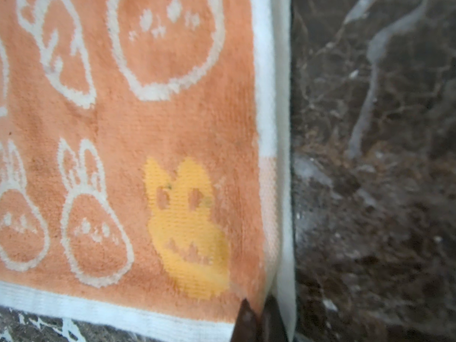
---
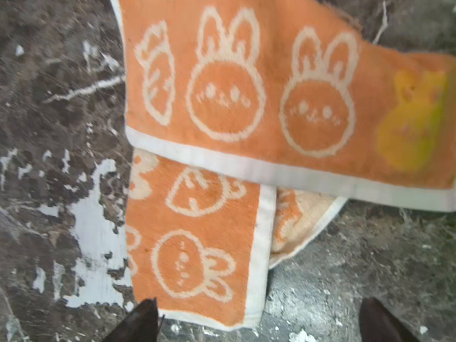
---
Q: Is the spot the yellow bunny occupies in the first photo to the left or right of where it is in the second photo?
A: left
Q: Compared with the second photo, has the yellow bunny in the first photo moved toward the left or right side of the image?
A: left
